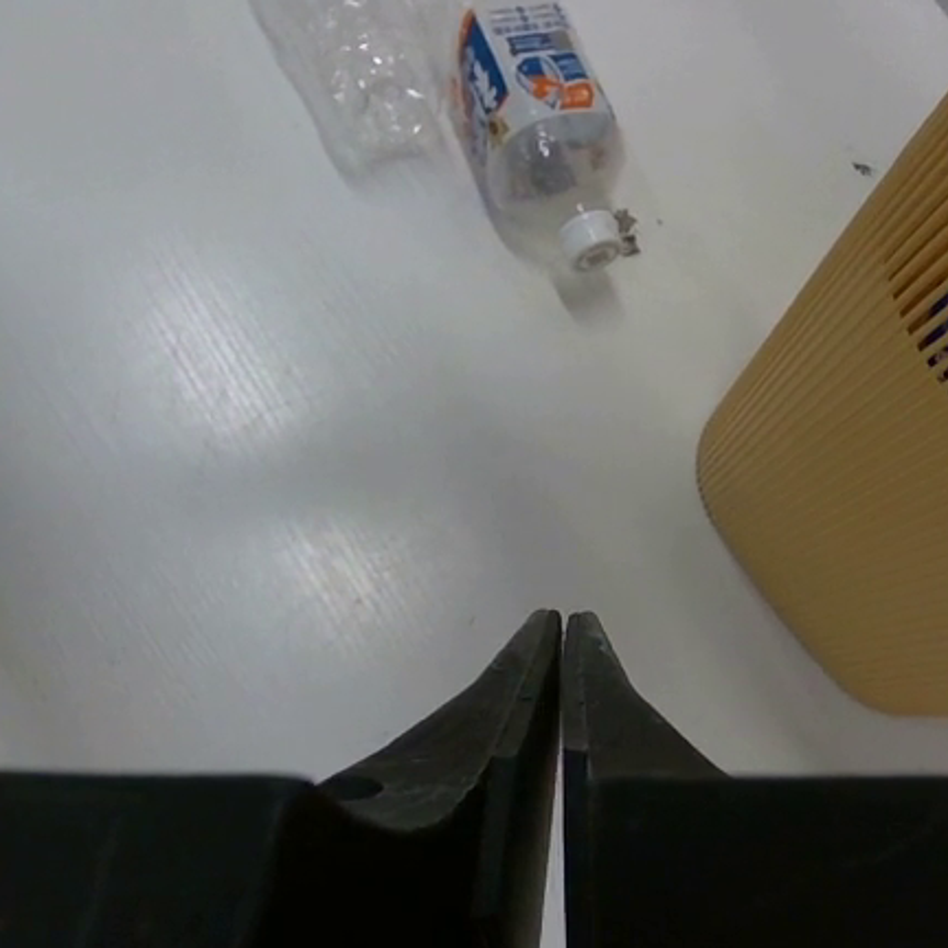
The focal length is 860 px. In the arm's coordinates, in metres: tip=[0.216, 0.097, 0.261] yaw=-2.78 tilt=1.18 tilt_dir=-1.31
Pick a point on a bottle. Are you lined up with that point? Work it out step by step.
Bottle: at (536, 115)
Where the gripper would land if lowered straight down: (445, 724)
Gap right in the picture ≈ 0.021 m
Gap up in the picture ≈ 0.276 m
Picture right, in the arm's axes = (cos(yaw), sin(yaw)) = (cos(-2.78), sin(-2.78)) = (-0.935, -0.354)
Picture up, in the arm's axes = (-sin(yaw), cos(yaw)) = (0.354, -0.935)
Move = gap right × picture right + gap up × picture up = 0.021 × (-0.935, -0.354) + 0.276 × (0.354, -0.935) = (0.078, -0.265) m
New position = tip + move = (0.216, 0.097) + (0.078, -0.265) = (0.294, -0.168) m
Distance to move = √(0.078² + (-0.265)²) = 0.276 m
Lined up (within 0.02 m)? 0.276 ≥ 0.02, so no
